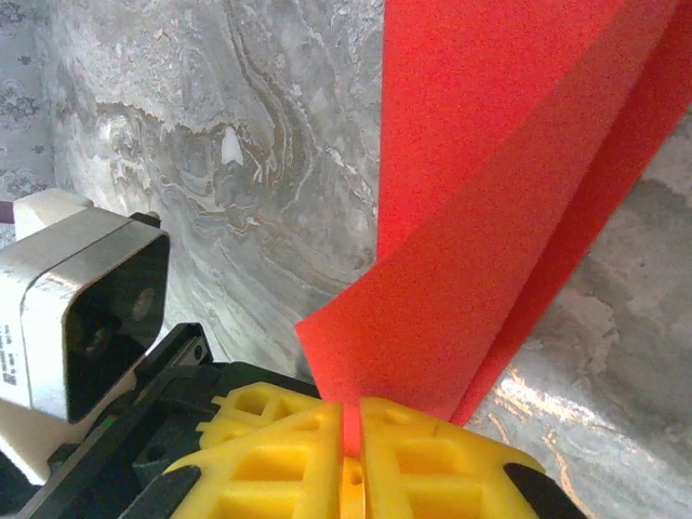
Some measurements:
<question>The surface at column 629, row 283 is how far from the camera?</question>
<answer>0.09 m</answer>
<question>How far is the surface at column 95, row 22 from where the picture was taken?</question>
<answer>0.34 m</answer>
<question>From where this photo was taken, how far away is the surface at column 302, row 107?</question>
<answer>0.16 m</answer>
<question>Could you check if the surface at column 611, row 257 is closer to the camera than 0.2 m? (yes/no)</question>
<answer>yes</answer>
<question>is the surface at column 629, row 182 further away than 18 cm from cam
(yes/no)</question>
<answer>no</answer>
